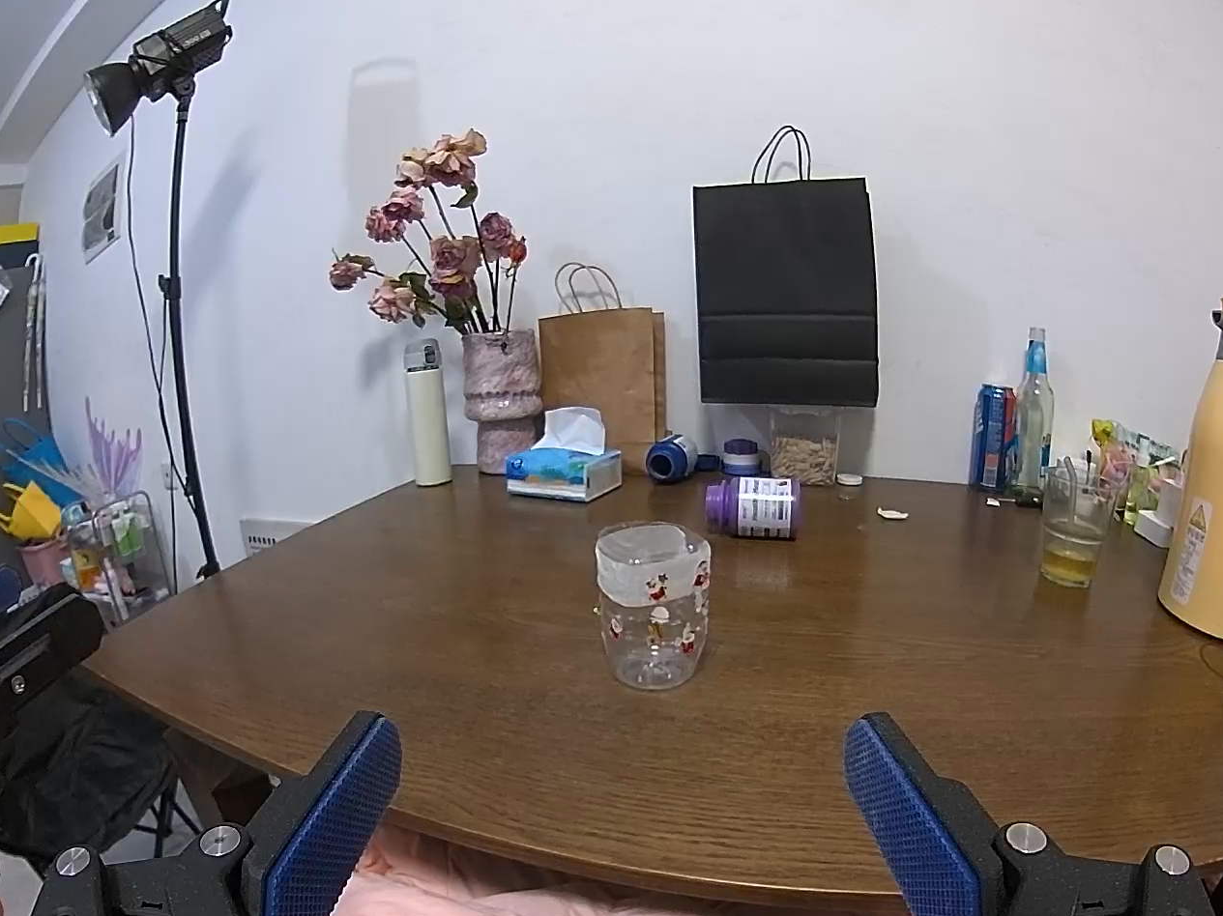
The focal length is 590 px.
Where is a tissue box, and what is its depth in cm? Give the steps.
Position in the image: (538, 473)
Edge pixels: (505, 472), (621, 476)
Span in pixels = sqrt((621 - 505)^2 + (476 - 472)^2) = 116 px
Physical span ≈ 16.9 cm
Depth = focal length * physical span / span in pixels = 590 * 16.9 / 116 = 86.0 cm
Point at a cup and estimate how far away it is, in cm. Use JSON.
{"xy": [651, 569], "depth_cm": 34.6}
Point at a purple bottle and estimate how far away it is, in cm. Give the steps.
Position in the image: (742, 504)
Edge pixels: (705, 504), (801, 509)
Span in pixels = sqrt((801 - 705)^2 + (509 - 504)^2) = 96 px
Physical span ≈ 10.6 cm
Depth = focal length * physical span / span in pixels = 590 * 10.6 / 96 = 65.1 cm
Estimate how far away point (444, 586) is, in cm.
55.3
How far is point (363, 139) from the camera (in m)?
0.968
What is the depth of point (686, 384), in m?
0.962
